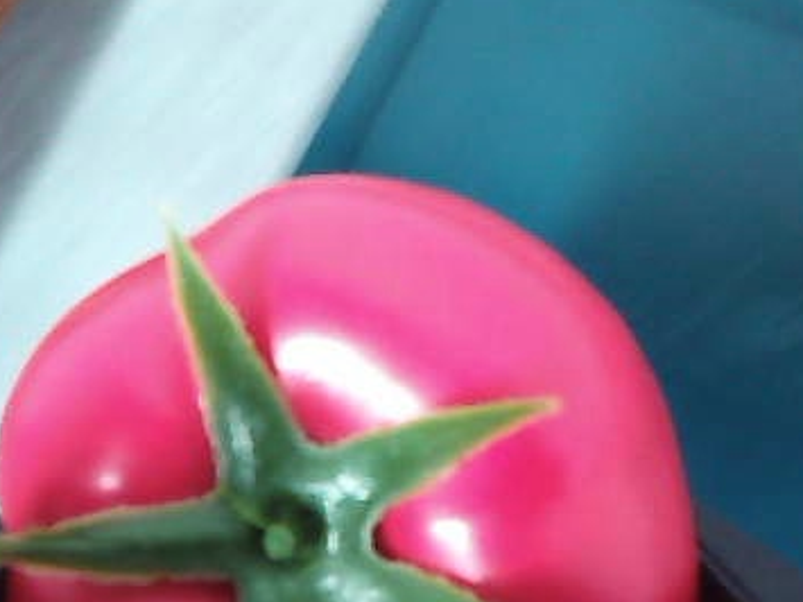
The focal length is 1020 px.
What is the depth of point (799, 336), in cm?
24.3
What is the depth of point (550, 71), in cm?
27.2
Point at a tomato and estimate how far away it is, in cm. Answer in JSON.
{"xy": [390, 302], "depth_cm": 8.5}
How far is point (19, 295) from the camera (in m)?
0.296
